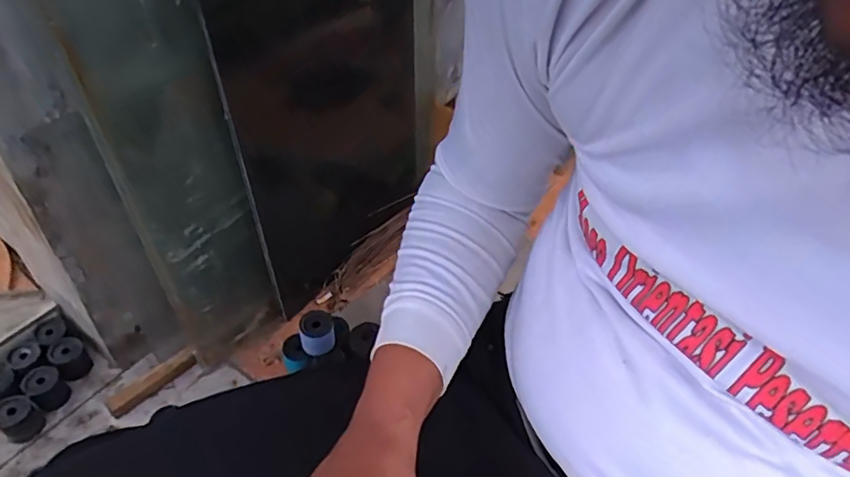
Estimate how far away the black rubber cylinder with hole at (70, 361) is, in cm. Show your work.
Edge pixels: (59, 340), (85, 375)
Actual span ≈ 6.4 cm
Apparent span = √((85 - 59)² + (375 - 340)²) = 44 px
Focal length ≈ 540 px
Depth = focal length × actual span / apparent span = 540 × 6.4 / 44 = 78.5 cm
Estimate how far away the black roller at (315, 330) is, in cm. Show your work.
Edge pixels: (317, 310), (317, 356)
Actual span ≈ 6.3 cm
Apparent span = 356 - 310 = 46 px
Depth = focal length × actual span / apparent span = 540 × 6.3 / 46 = 74.0 cm
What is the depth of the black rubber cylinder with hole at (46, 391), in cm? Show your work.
Edge pixels: (32, 369), (60, 407)
Actual span ≈ 6.5 cm
Apparent span = √((60 - 32)² + (407 - 369)²) = 47 px
Depth = focal length × actual span / apparent span = 540 × 6.5 / 47 = 74.7 cm
